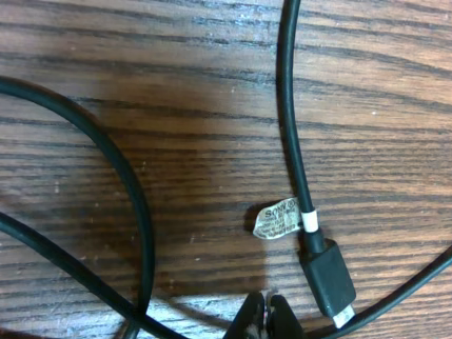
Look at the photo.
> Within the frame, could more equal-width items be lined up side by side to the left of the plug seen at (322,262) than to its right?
yes
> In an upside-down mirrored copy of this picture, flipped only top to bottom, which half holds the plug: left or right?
right
